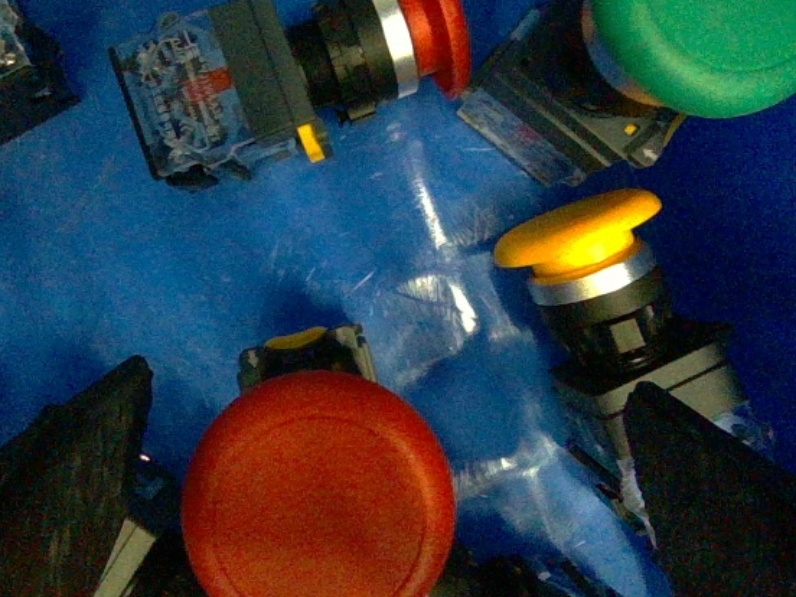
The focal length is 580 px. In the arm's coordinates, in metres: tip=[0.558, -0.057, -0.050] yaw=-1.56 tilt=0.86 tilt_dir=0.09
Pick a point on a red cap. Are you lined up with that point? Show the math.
Red cap: at (320, 482)
Spot straight below the gripper: (384, 380)
Gap right in the picture ~ -0.009 m
Gap up in the picture ~ -0.017 m
Picture right, in the arm's axes = (cos(yaw), sin(yaw)) = (cos(-1.56), sin(-1.56)) = (0.011, -1.000)
Picture up, in the arm's axes = (-sin(yaw), cos(yaw)) = (1.000, 0.011)
Move = gap right * picture right + gap up * picture up = -0.009 * (0.011, -1.000) + (-0.017) * (1.000, 0.011) = (-0.017, 0.009) m
New position = tip + move = (0.558, -0.057) + (-0.017, 0.009) = (0.541, -0.048) m
Length of the move = sqrt((-0.017)**2 + 0.009**2) = 0.019 m
Lined up (within 0.02 m)? 0.019 < 0.02, so yes
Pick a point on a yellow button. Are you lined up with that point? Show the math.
Yellow button: at (583, 237)
Spot straight below the gripper: (384, 380)
Gap right in the picture ~ 0.041 m
Gap up in the picture ~ 0.031 m
Picture right, in the arm's axes = (cos(yaw), sin(yaw)) = (cos(-1.56), sin(-1.56)) = (0.011, -1.000)
Picture up, in the arm's axes = (-sin(yaw), cos(yaw)) = (1.000, 0.011)
Move = gap right * picture right + gap up * picture up = 0.041 * (0.011, -1.000) + 0.031 * (1.000, 0.011) = (0.031, -0.041) m
New position = tip + move = (0.558, -0.057) + (0.031, -0.041) = (0.589, -0.098) m
Length of the move = sqrt(0.031**2 + (-0.041)**2) = 0.051 m
Lined up (within 0.02 m)? 0.051 >= 0.02, so no
